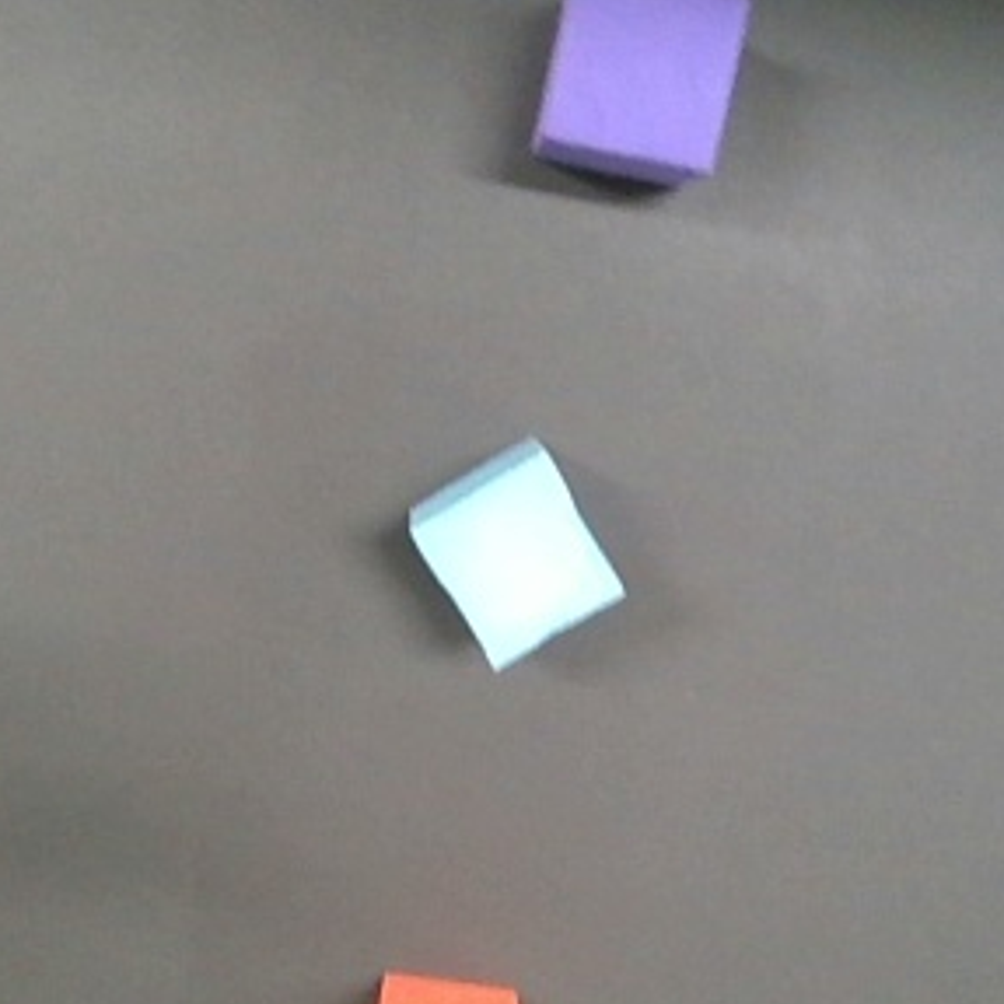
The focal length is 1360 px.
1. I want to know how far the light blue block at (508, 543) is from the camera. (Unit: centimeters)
The light blue block at (508, 543) sits about 50.7cm away.
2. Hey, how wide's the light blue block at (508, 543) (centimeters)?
roughly 5.6cm
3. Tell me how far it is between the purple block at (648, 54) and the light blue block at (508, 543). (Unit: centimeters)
About 17.9cm, straight-line.
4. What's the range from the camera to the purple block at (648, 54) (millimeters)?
It's 469mm away.
